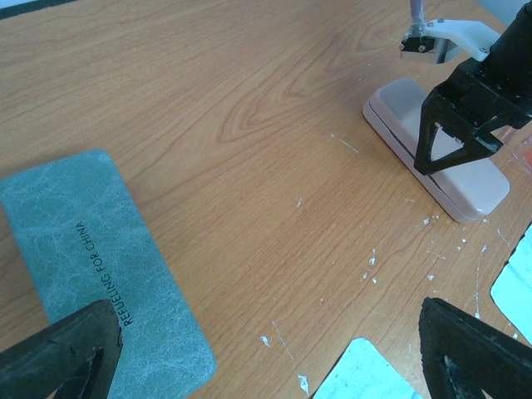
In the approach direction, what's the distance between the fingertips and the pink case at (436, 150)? 9.3 inches
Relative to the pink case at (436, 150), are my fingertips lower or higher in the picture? lower
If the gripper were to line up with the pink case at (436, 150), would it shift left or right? right
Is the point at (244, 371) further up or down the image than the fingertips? down
